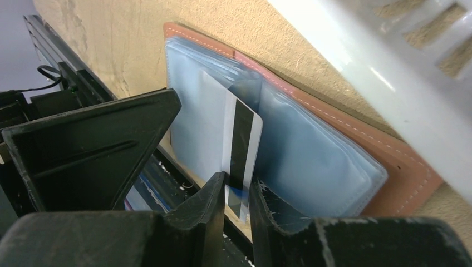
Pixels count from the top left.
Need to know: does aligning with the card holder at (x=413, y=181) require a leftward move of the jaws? no
